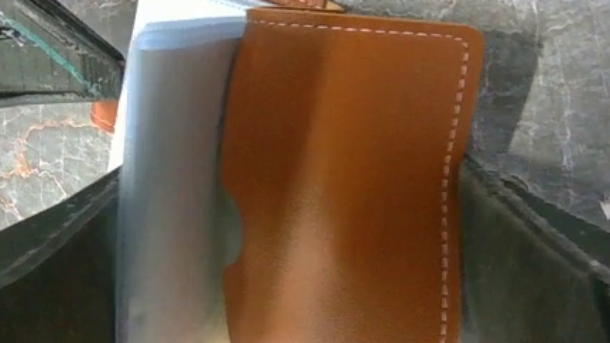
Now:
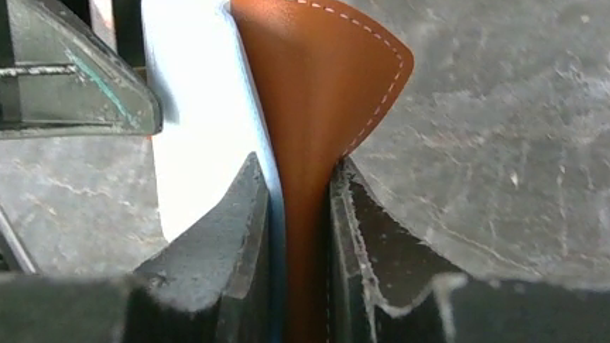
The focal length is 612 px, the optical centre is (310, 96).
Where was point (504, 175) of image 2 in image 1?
hidden
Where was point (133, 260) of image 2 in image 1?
out of view
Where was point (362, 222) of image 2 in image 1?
on the gripper
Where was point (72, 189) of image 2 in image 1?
out of view
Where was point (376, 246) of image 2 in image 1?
on the gripper
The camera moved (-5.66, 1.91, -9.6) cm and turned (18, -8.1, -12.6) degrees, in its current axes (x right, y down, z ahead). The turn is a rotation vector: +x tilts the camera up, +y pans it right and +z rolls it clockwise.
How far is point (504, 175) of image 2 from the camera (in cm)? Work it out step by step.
Match in image 1: hidden, so can't triangulate
Depth: about 26.0 cm
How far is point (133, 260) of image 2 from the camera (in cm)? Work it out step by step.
Match in image 1: out of view, so can't triangulate
Depth: about 42.4 cm
